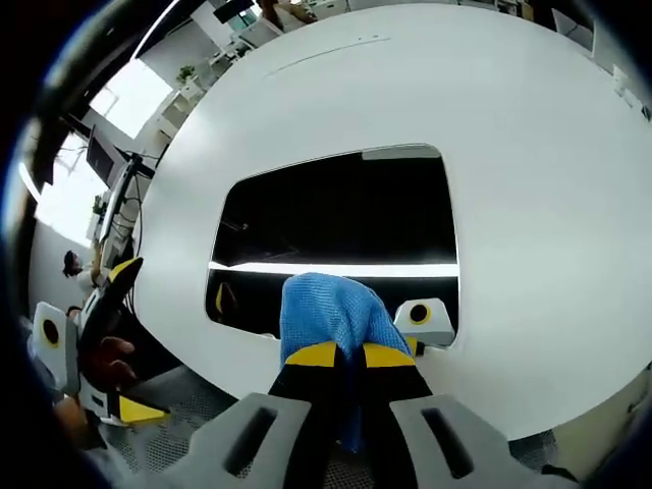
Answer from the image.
1. Tell me by how much the spot at pixel (175,151) is farther from the camera than the spot at pixel (449,338).
322 mm
2. Tell me by how much the spot at pixel (416,273) is farther from the camera than the blue cloth at (331,316).
20 mm
3. Tell me by how much the spot at pixel (347,112) is farther from the camera than the spot at pixel (468,340).
96 mm
